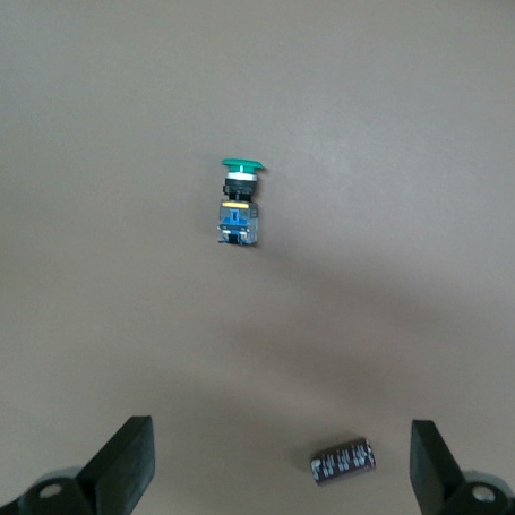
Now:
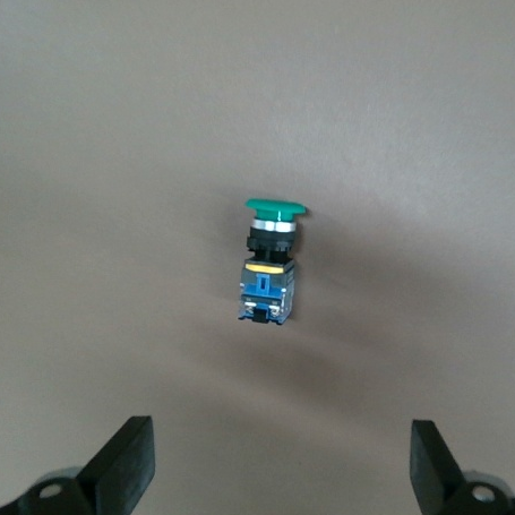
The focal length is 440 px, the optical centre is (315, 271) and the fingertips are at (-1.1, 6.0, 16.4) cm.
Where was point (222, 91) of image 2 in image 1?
[202, 86]
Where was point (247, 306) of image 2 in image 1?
[224, 233]
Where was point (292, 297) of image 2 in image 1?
[256, 230]
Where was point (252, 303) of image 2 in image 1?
[228, 231]
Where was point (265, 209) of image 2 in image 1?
[234, 164]
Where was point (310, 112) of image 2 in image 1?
[265, 100]
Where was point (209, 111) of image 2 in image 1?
[193, 100]
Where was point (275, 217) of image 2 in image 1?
[241, 169]
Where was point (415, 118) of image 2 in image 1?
[337, 103]
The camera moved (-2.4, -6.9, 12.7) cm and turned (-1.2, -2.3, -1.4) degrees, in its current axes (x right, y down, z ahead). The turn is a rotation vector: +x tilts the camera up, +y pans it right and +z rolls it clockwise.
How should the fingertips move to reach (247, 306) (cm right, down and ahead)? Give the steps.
Same point in image 1: (224, 233)
Lens distortion: small
With the camera's turn undone = (224, 233) rotated by (1.2, 2.3, 1.4) degrees = (243, 222)
Parallax in y = 222 - 306 = -84 px
Pixels from centre = 222 - 271 = -49 px
Depth = (focal length * move down - pixels from centre * move ahead) / parallax = (440 * (-6.9) - (-49) * 12.7) / (-84) = (-3036 - (-622.3)) / (-84) = -2413.7 / (-84) = 28.7 cm
Right of the camera = (x - centre x) * depth / focal length = (247 - 315) * 28.7 / 440 = -4.4 cm
Down from the camera = (y - centre y) * depth / focal length = (306 - 271) * 28.7 / 440 = 2.3 cm
From the fingertips = (right, down, depth) - fingertips = (-4.4, 2.3, 28.7) - (-1.1, 6.0, 16.4) = (-3.3, -3.7, 12.3) cm
Is that point where the fingertips would close? no
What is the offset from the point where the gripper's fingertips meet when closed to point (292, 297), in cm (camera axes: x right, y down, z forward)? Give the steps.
Same point in image 1: (256, 230)
Lens distortion: small
With the camera's turn undone = (256, 230) rotated by (1.2, 2.3, 1.4) degrees = (275, 220)
Parallax in y = 220 - 297 = -77 px
Pixels from centre = 220 - 271 = -51 px
Depth = (focal length * move down - pixels from centre * move ahead) / parallax = (440 * (-6.9) - (-51) * 12.7) / (-77) = (-3036 - (-647.7)) / (-77) = -2388.3 / (-77) = 31.0 cm
Right of the camera = (x - centre x) * depth / focal length = (292 - 315) * 31.0 / 440 = -1.6 cm
Down from the camera = (y - centre y) * depth / focal length = (297 - 271) * 31.0 / 440 = 1.8 cm
From the fingertips = (right, down, depth) - fingertips = (-1.6, 1.8, 31.0) - (-1.1, 6.0, 16.4) = (-0.5, -4.2, 14.6) cm
Is that point where the fingertips would close? no
